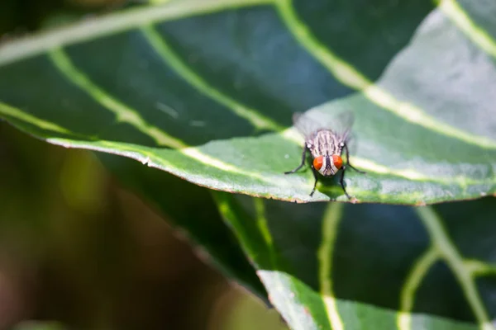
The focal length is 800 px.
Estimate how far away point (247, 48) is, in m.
0.099
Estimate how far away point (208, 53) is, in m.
0.100
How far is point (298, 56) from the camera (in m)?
0.098
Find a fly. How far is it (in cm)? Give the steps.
Position in the image: (326, 145)
Endpoints: (321, 120), (349, 198)
Apparent size = √((349 − 321)² + (198 − 120)²) = 83 px
Actual size ≈ 1.0 cm
Distance from the camera = focal length × actual size / apparent size = 800 × 1.0 / 83 = 9.6 cm
